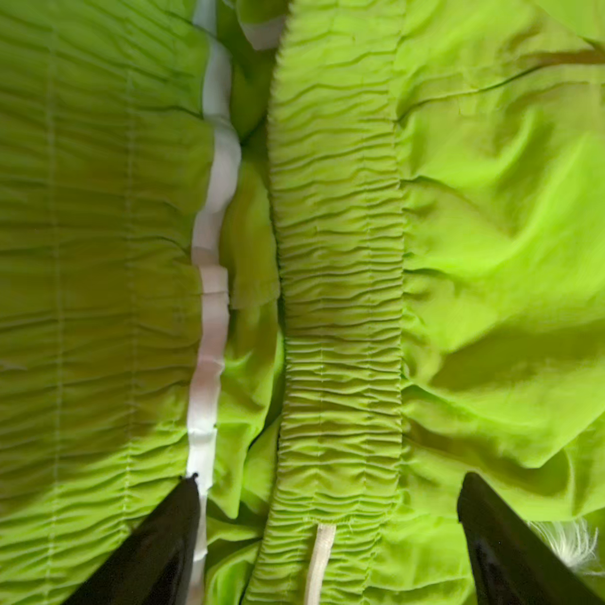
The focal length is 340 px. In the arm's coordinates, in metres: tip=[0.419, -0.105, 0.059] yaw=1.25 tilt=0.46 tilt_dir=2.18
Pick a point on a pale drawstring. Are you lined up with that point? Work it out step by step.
Pale drawstring: at (319, 550)
Where the gripper would land: (302, 443)
Offset right in the picture ≈ 0.005 m
Offset up in the picture ≈ -0.038 m
Picture right, in the arm's axes = (cos(yaw), sin(yaw)) = (cos(1.25), sin(1.25)) = (0.315, 0.949)
Picture up, in the arm's axes = (-sin(yaw), cos(yaw)) = (-0.949, 0.315)
Move = offset right · picture right + offset up · picture up = 0.005 · (0.315, 0.949) + (-0.038) · (-0.949, 0.315) = (0.038, -0.007) m
Goal = tip + move = (0.419, -0.105) + (0.038, -0.007) = (0.457, -0.112) m
Length of the move = √(0.038² + (-0.007)²) = 0.039 m
Lined up (within 0.02 m)? 0.039 ≥ 0.02, so no
